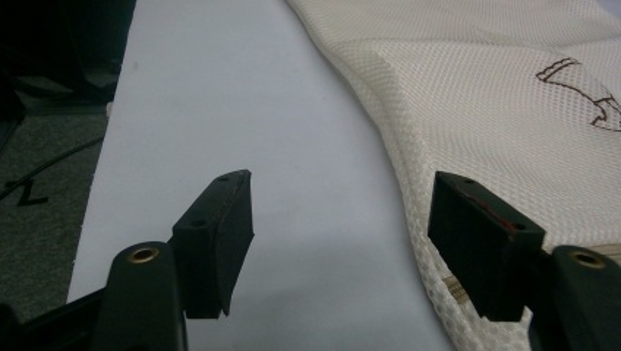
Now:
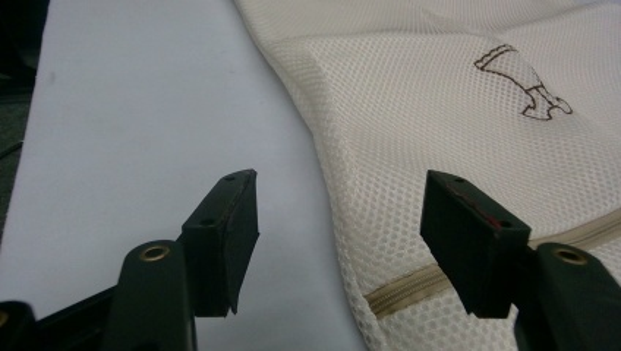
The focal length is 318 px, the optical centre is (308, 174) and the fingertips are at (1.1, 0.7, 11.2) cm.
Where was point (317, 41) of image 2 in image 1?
[382, 44]
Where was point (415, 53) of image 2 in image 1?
[478, 61]
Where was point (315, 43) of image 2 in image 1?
[381, 45]
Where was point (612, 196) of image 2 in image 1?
out of view
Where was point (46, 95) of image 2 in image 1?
[128, 84]
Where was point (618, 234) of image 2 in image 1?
out of view
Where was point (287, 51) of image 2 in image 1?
[354, 51]
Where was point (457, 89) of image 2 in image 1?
[522, 98]
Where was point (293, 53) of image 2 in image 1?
[360, 52]
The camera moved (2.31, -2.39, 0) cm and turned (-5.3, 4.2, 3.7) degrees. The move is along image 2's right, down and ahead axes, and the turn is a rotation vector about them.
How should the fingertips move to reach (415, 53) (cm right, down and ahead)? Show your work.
Same point in image 1: (478, 61)
Lens distortion: small
Without the rotation = (478, 61) rotated by (5.3, -4.2, -3.7) degrees = (447, 21)
Shift in x = 447 - 415 = 32 px
Pixels from centre = 447 - 308 = 139 px
Depth = (focal length * move right - pixels from centre * move ahead) / shift = (318 * 2.31 - 139 * 0) / 32 = (734.58 - 0) / 32 = 734.58 / 32 = 23.0 cm
Right of the camera: about 7.8 cm
Down from the camera: about -8.9 cm
From the fingertips = (right, down, depth) - fingertips = (7.8, -8.9, 23.0) - (1.1, 0.7, 11.2) = (6.7, -9.6, 11.8) cm
If I closed now, would that point be between the fingertips? no
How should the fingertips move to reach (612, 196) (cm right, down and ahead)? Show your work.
Same point in image 1: out of view, so can't triangulate
Depth: about 18.9 cm
Right of the camera: about 18.3 cm
Down from the camera: about 1.3 cm
From the fingertips = (right, down, depth) - fingertips = (18.3, 1.3, 18.9) - (1.1, 0.7, 11.2) = (17.2, 0.6, 7.7) cm
If I closed now, would that point be between the fingertips? no
